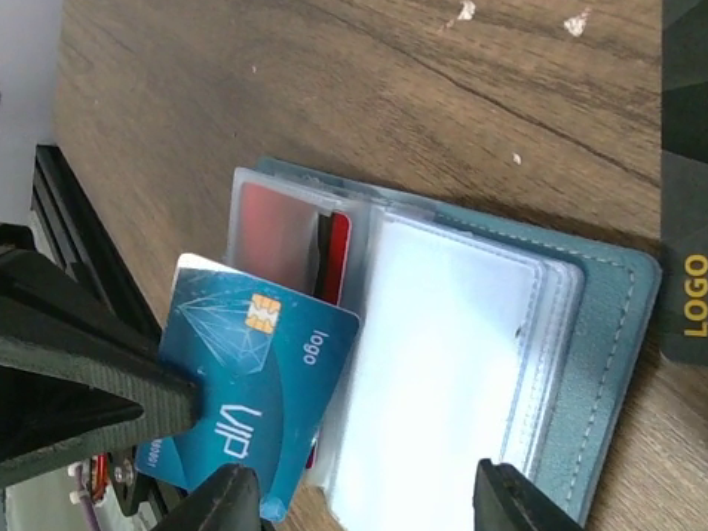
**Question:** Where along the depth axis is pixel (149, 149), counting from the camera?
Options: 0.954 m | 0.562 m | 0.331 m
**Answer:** 0.331 m

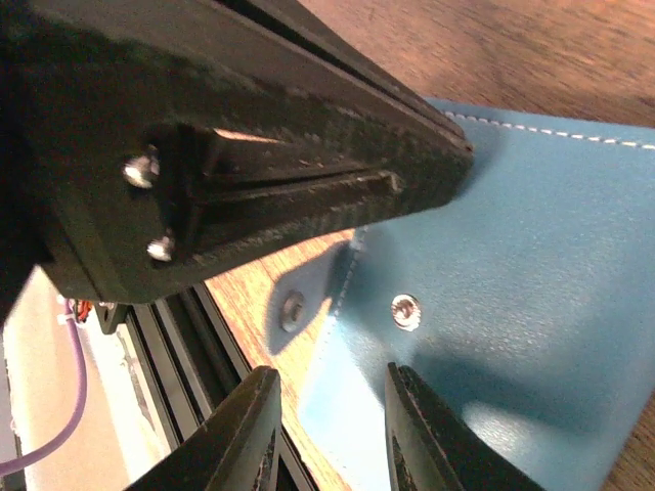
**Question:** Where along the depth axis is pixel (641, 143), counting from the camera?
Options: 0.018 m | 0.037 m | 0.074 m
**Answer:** 0.074 m

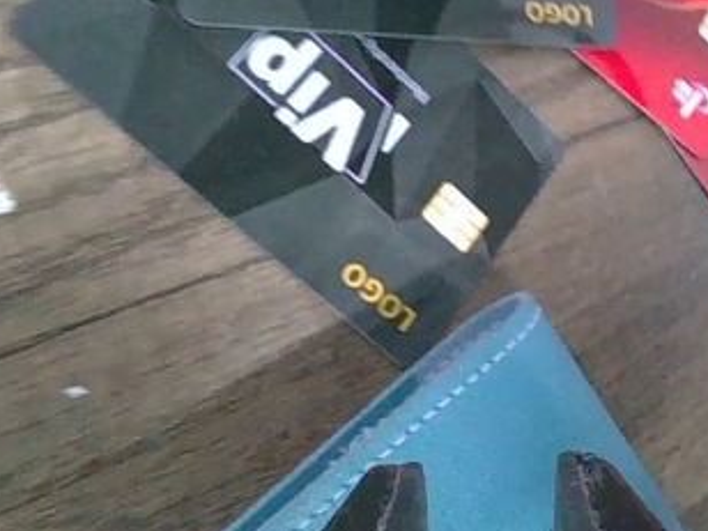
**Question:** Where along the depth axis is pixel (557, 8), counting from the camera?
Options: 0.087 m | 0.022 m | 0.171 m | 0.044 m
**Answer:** 0.171 m

